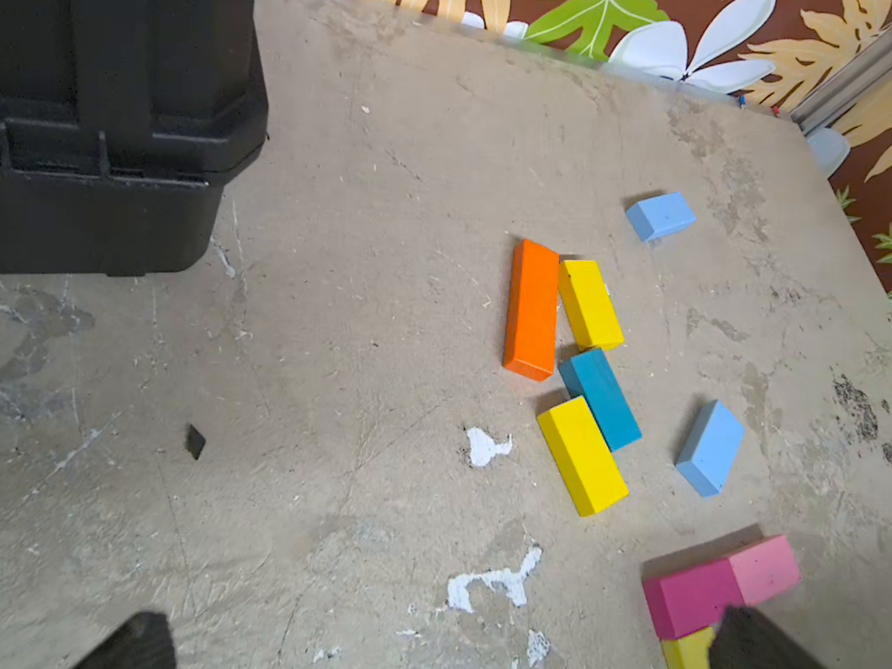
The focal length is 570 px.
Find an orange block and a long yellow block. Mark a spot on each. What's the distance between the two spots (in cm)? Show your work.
Orange block: pixel (534, 298), depth ≈ 36.4 cm
Long yellow block: pixel (685, 652), depth ≈ 30.9 cm
Gap in the image plane ≈ 19.8 cm
Depth gap = 36.4 − 30.9 = 5.5 cm
Distance = √(gap in the image plane² + depth gap²) = √(19.8² + 5.5²) = 20.5 cm
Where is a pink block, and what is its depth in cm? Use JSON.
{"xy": [752, 575], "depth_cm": 35.0}
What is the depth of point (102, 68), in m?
0.16
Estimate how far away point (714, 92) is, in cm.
67.9
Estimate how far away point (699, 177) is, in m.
0.55
